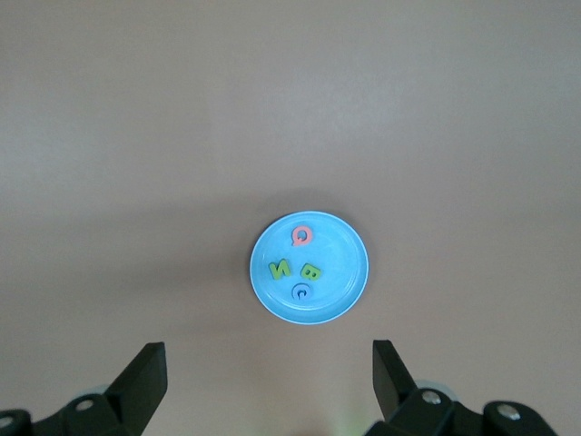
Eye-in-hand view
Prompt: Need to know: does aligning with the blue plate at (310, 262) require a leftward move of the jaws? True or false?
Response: False

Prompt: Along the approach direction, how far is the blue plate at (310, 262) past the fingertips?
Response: Approx. 43.9 cm

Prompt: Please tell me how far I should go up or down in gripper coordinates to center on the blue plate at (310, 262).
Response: Down 6.6 cm

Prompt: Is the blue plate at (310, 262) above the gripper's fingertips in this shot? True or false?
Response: True

